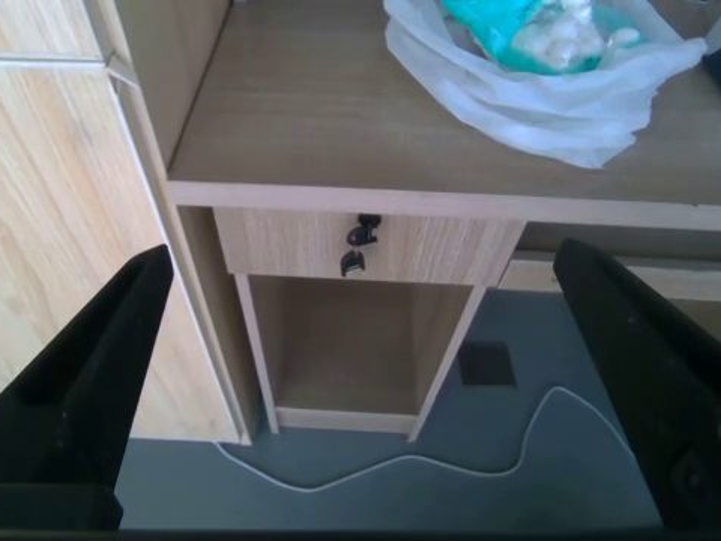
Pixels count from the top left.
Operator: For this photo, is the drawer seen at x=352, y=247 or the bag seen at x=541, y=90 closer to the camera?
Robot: the bag
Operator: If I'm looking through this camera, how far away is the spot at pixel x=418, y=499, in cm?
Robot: 97.3 centimetres
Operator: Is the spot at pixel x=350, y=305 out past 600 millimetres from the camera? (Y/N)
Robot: Y
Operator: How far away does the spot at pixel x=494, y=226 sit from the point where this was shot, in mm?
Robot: 475 millimetres
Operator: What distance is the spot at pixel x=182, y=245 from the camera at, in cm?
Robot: 47.5 centimetres
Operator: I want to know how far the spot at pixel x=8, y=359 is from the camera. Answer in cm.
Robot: 66.8 centimetres
